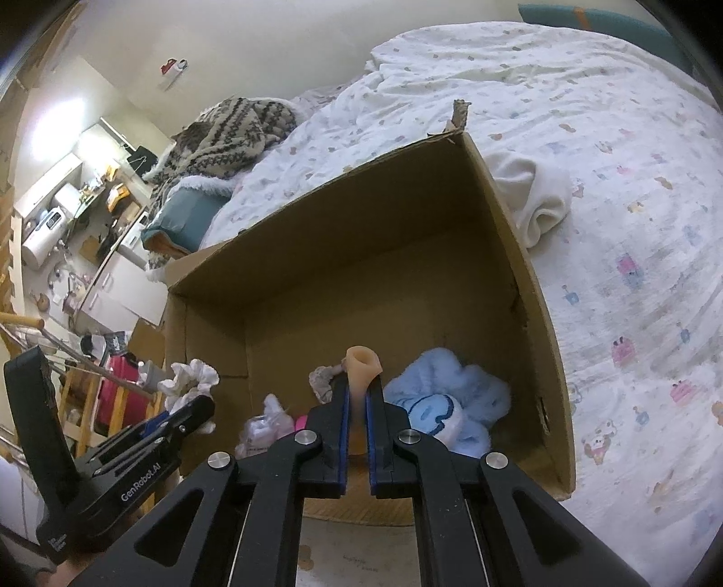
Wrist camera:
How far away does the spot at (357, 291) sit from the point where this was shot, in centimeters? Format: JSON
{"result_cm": 24.7}

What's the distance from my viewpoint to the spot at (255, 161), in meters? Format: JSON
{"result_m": 0.698}

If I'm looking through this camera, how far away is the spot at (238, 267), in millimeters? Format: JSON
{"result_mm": 219}

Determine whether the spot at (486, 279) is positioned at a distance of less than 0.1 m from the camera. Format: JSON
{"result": false}

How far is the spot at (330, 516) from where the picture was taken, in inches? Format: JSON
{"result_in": 4.6}

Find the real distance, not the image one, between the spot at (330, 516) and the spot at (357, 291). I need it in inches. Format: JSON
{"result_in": 7.2}

